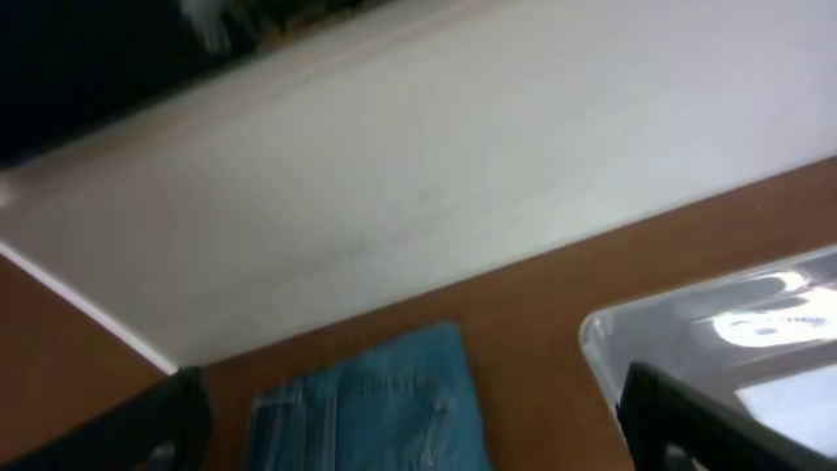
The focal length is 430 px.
**Which way should I jog the tool to line it up with the blue-grey garment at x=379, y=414, left or right?**
Left

**How far away does the blue-grey garment sit from the point where this was shot?**
50.5 cm

**Looking through the gripper camera, what's the vertical distance between the gripper's aim line and the blue-grey garment?**
34.1 cm down

